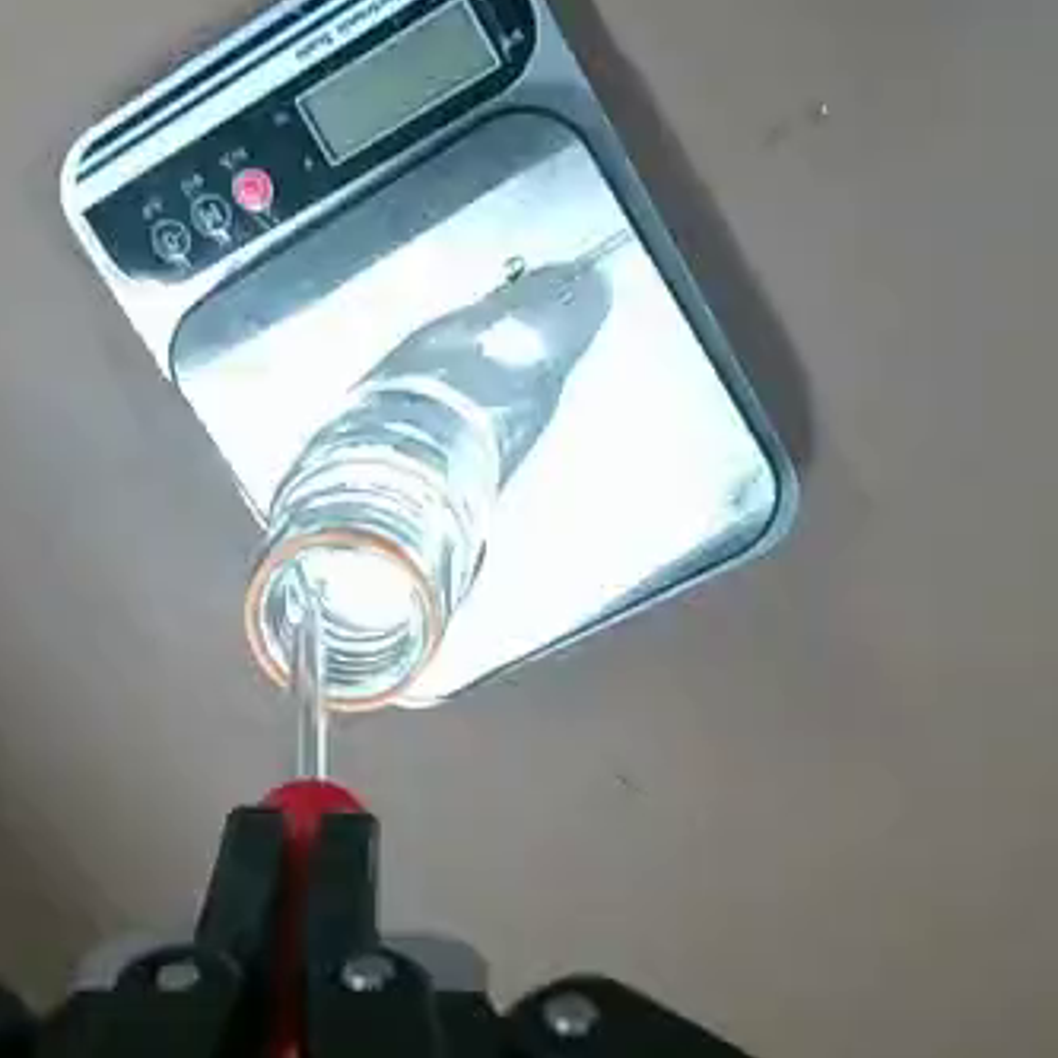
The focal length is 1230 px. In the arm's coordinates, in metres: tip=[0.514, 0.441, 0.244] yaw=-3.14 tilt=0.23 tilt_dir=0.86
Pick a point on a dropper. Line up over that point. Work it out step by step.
Dropper: at (297, 818)
Where the gripper would land: (403, 583)
Gap right in the picture ≈ 0.000 m
Gap up in the picture ≈ 0.012 m (measured in the arm's xy plane; from this camera angle, the point appears below the landing spot)
Picture right, in the arm's axes = (cos(yaw), sin(yaw)) = (cos(-3.14), sin(-3.14)) = (-1.000, -0.002)
Picture up, in the arm's axes = (-sin(yaw), cos(yaw)) = (0.002, -1.000)
Move = gap right × picture right + gap up × picture up = 0.000 × (-1.000, -0.002) + 0.012 × (0.002, -1.000) = (0.000, -0.012) m
Goal = tip + move = (0.514, 0.441) + (0.000, -0.012) = (0.514, 0.429) m
Length of the move = √(0.000² + (-0.012)²) = 0.012 m
Lined up to begin with (within 0.02 m)? 0.012 < 0.02, so yes
